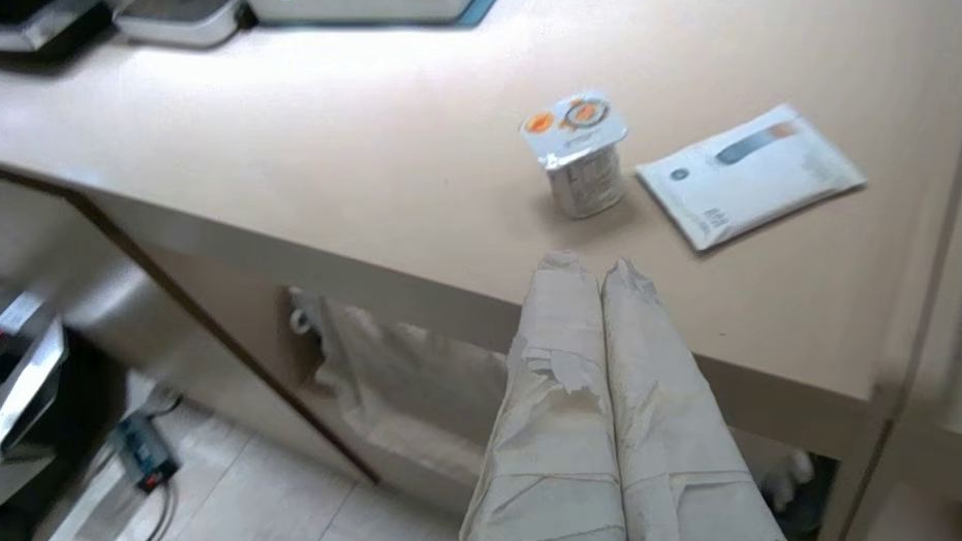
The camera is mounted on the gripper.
(1) will need to grip the white packet at (755, 172), how wide is it
Round it.
Solution: Just about 12 centimeters.
